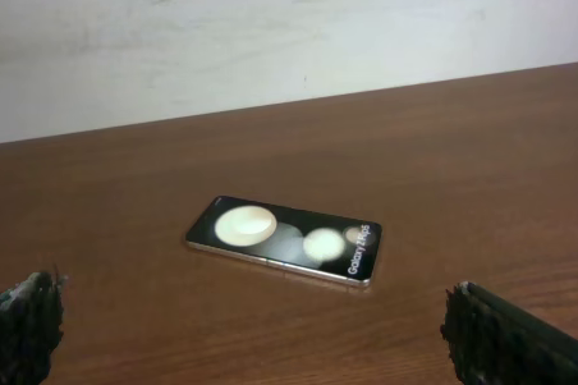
Input: If you measured the phone with a tape, what would you get along its longest side, in cm? Roughly is fine. Digits only.
Output: 17
Input: How far from the camera would you say the phone is, in cm? Roughly is fine. Digits only.
Output: 35
